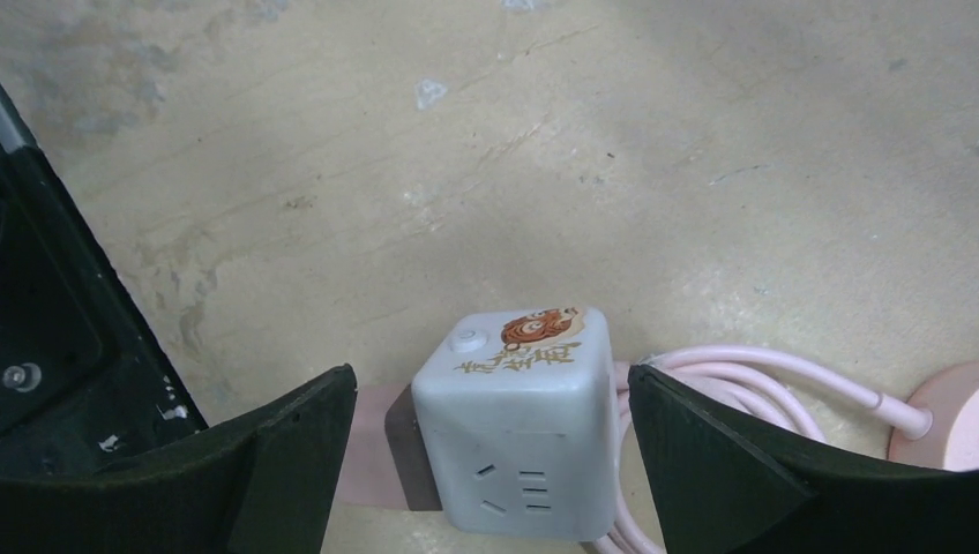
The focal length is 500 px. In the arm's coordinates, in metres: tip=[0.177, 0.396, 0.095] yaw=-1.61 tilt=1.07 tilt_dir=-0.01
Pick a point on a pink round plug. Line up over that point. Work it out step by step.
Pink round plug: at (947, 449)
Going straight down, the gripper lands at: (492, 372)
Gap right in the image ≈ 0.180 m
Gap up in the image ≈ -0.028 m
Image right, in the arm's axes = (cos(yaw), sin(yaw)) = (cos(-1.61), sin(-1.61)) = (-0.039, -0.999)
Image up, in the arm's axes = (-sin(yaw), cos(yaw)) = (0.999, -0.039)
Move = gap right × image right + gap up × image up = 0.180 × (-0.039, -0.999) + (-0.028) × (0.999, -0.039) = (-0.035, -0.179) m
Goal = tip + move = (0.177, 0.396) + (-0.035, -0.179) = (0.142, 0.217) m
Distance to move = √((-0.035)² + (-0.179)²) = 0.182 m
Lined up before moving (within 0.02 m)? 0.182 ≥ 0.02, so no
